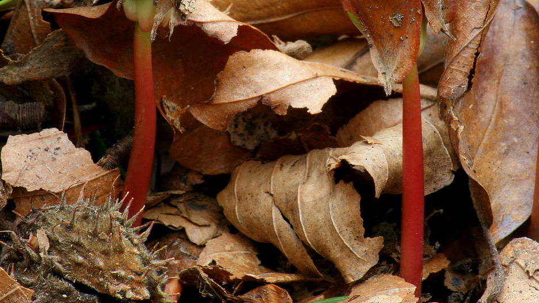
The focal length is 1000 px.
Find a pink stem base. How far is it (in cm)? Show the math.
Pixel: (413, 185)
Endpoints: (413, 67), (416, 295)
Size in the image = √((416 - 413)² + (295 - 67)²) = 228 px
Physical size ≈ 2.1 cm
Distance from the camera = focal length × physical size / size in the image = 1000 × 2.1 / 228 = 9.2 cm
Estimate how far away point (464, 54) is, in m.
0.097
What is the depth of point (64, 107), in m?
0.104
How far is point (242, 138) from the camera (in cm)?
10.5
